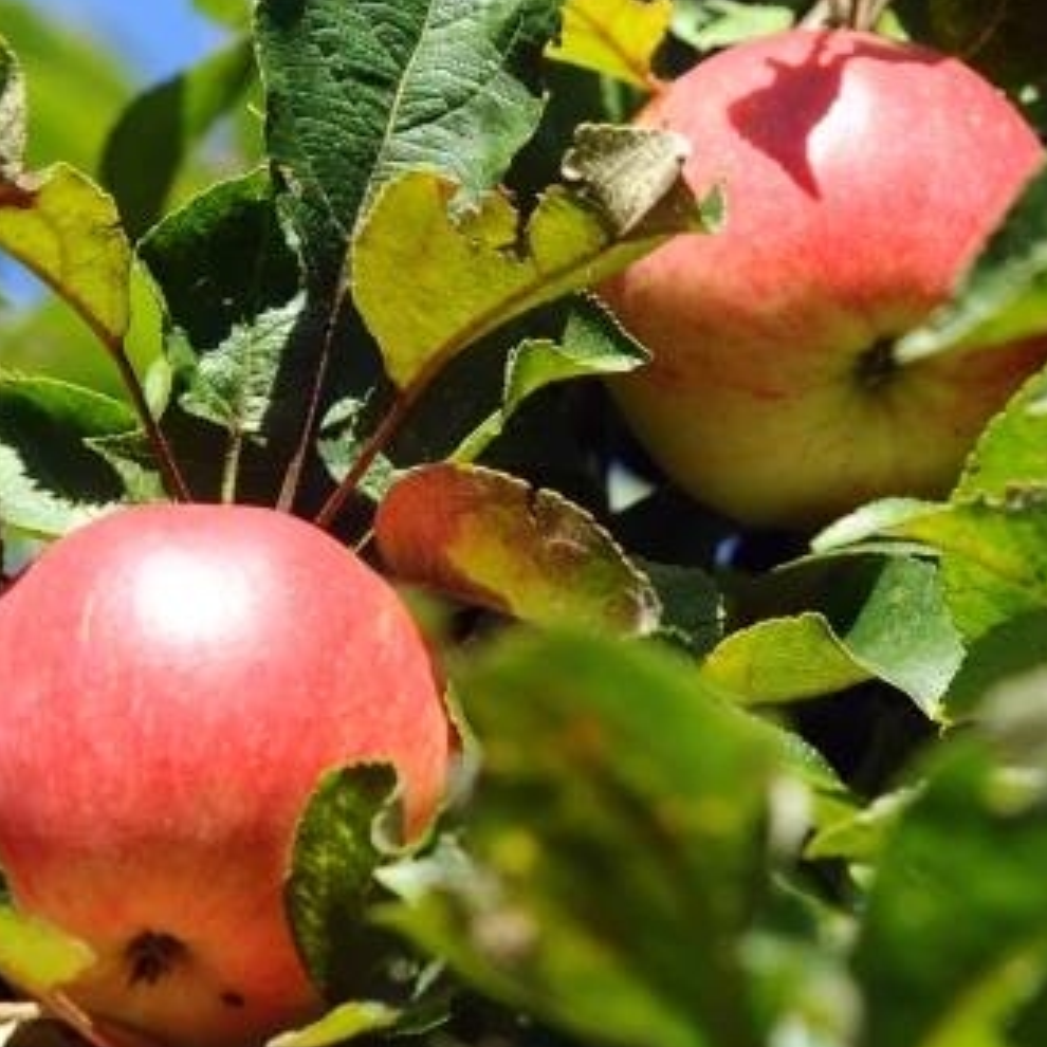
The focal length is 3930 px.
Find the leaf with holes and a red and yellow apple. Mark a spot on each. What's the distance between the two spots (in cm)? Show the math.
Leaf with holes: at (512, 550), depth ≈ 59.3 cm
Red and yellow apple: at (823, 274), depth ≈ 65.1 cm
Gap in the image plane ≈ 6.1 cm
Depth gap = 65.1 - 59.3 = 5.8 cm
Distance = √(gap in the image plane² + depth gap²) = √(6.1² + 5.8²) = 8.4 cm
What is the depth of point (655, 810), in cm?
42.4
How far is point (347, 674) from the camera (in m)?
0.57
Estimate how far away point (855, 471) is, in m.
0.68
